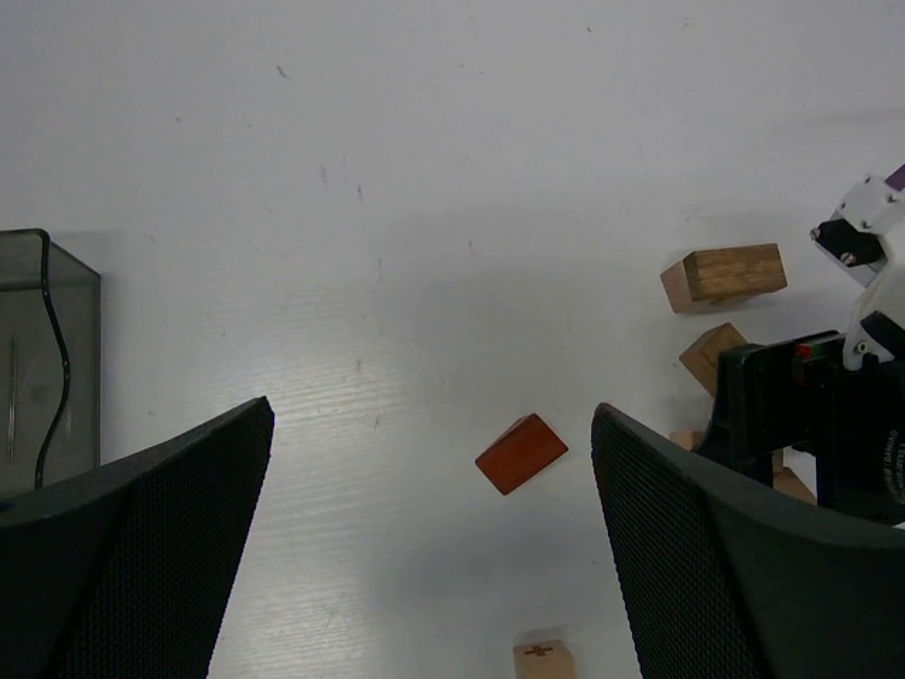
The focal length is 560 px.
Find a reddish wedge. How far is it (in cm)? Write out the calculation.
Location: (522, 453)
Opposite edges: (502, 435), (536, 473)
Size in pixels = √((536 − 502)² + (473 − 435)²) = 51 px
True size ≈ 3.1 cm
Distance from the camera = focal length × true size ÷ size in pixels = 560 × 3.1 ÷ 51 = 34.0 cm
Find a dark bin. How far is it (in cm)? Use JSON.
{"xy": [69, 340], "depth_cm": 33.5}
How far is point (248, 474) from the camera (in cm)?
13.1
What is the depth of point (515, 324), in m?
0.376
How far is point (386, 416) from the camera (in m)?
0.357
